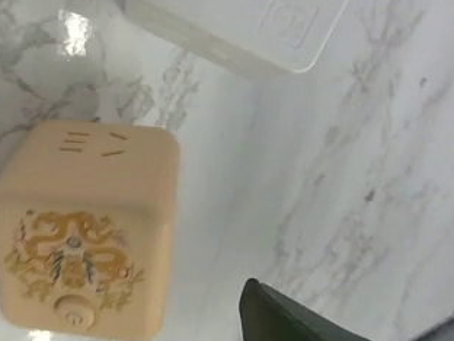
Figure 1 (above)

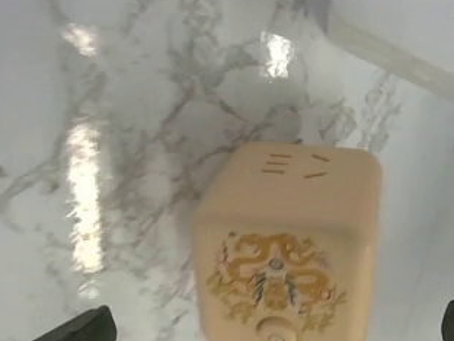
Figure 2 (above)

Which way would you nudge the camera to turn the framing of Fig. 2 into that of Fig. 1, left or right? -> Right.
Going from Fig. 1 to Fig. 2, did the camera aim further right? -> No.
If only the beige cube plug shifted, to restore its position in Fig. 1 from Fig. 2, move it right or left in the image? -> Left.
